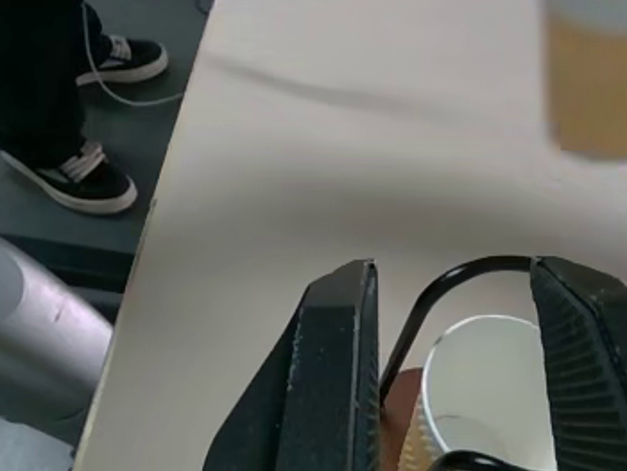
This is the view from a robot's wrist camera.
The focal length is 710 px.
The spot at (162,312) sits 0.367 m from the camera.
A string stretched from the spot at (439,124) to the spot at (162,312) would measure 0.225 m.
By my estimate, the spot at (280,108) is 0.463 m from the camera.
As for the spot at (221,228) and the spot at (77,129), the farther away is the spot at (77,129).
The distance between the lens and the spot at (63,301) is 0.530 m.
